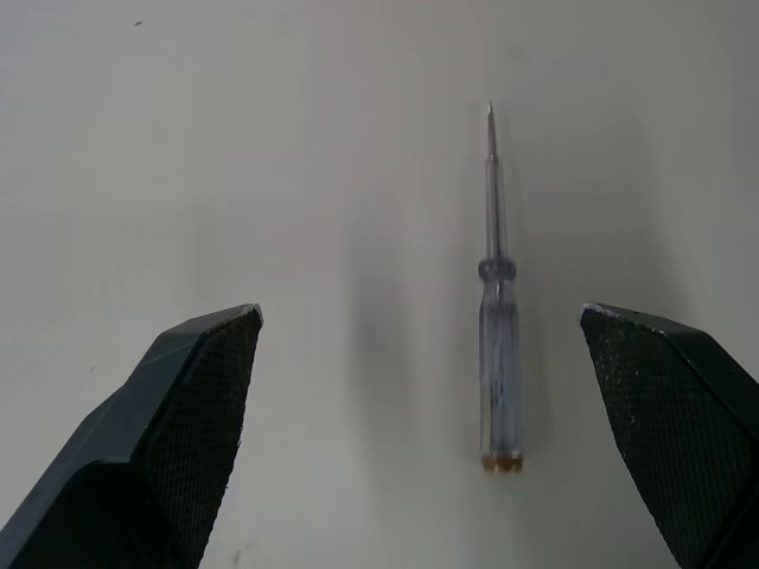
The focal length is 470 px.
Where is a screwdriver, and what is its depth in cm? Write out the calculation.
Pixel: (498, 344)
Edges: (492, 108), (502, 471)
Size in pixels = √((502 − 492)² + (471 − 108)²) = 363 px
True size ≈ 13.0 cm
Distance = focal length × true size / size in pixels = 470 × 13.0 / 363 = 16.8 cm
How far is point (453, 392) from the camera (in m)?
0.157
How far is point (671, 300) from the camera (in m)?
0.160
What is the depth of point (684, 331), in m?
0.075
